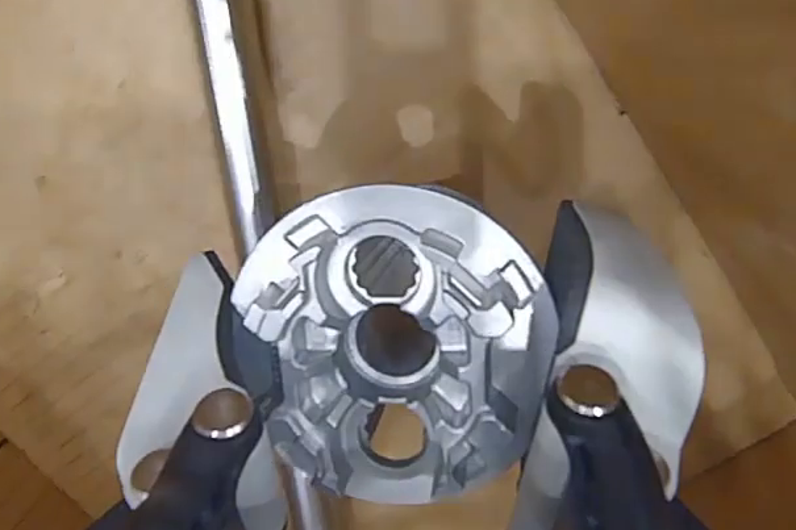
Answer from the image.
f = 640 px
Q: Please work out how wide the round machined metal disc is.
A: about 4.7 centimeters
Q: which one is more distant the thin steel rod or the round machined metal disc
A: the thin steel rod
